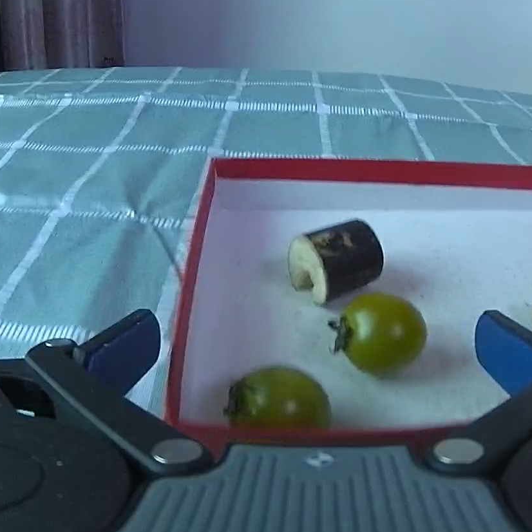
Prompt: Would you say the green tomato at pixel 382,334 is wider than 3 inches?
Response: No.

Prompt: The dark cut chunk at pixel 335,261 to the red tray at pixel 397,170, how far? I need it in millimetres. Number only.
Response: 112

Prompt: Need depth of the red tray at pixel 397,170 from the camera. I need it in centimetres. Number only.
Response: 30.7

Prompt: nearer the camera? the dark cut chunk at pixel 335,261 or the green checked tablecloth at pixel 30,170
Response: dark cut chunk

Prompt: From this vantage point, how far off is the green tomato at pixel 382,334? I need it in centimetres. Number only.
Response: 17.9

